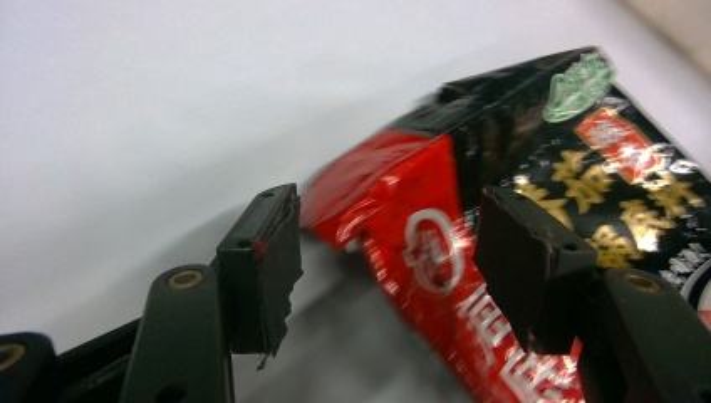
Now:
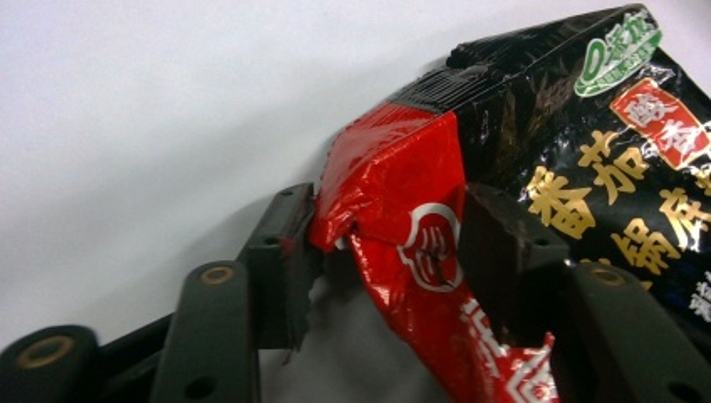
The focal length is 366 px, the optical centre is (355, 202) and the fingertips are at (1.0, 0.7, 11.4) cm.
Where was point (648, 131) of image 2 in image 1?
[606, 152]
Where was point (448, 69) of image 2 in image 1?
[436, 103]
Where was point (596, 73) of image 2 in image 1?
[560, 102]
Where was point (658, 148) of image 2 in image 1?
[615, 166]
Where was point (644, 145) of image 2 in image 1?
[604, 163]
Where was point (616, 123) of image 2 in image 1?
[580, 145]
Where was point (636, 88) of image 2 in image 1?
[594, 115]
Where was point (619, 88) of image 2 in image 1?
[580, 115]
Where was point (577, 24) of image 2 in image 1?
[542, 63]
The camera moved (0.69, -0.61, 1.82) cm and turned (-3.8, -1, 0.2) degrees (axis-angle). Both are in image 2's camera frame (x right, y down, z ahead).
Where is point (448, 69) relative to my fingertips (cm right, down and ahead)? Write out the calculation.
Same point in image 1: (436, 103)
Lens distortion: small
Without the rotation = (436, 103) rotated by (3.8, 1, -0.2) degrees = (444, 76)
Parallax in y = 76 - 69 = 7 px, too small to triangulate
Depth by eye ~ 11.5 cm
Right of the camera = (x - centre x) * depth / focal length = (448 - 355) * 11.5 / 366 = 2.9 cm
Down from the camera = (y - centre y) * depth / focal length = (69 - 202) * 11.5 / 366 = -4.2 cm
Offset = (right, down, depth) - fingertips = (2.9, -4.2, 11.5) - (1.0, 0.7, 11.4) = (1.9, -4.9, 0.1) cm
Would the fingertips close on that exact spot? no
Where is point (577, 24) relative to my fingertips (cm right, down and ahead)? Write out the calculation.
Same point in image 1: (542, 63)
Lens distortion: small, but the point shifts too little to triangulate reliably
Depth by eye ~ 12.2 cm
Right of the camera = (x - centre x) * depth / focal length = (577 - 355) * 12.2 / 366 = 7.4 cm
Down from the camera = (y - centre y) * depth / focal length = (24 - 202) * 12.2 / 366 = -5.9 cm
Offset = (right, down, depth) - fingertips = (7.4, -5.9, 12.2) - (1.0, 0.7, 11.4) = (6.4, -6.6, 0.8) cm
Would the fingertips close on that exact spot? no
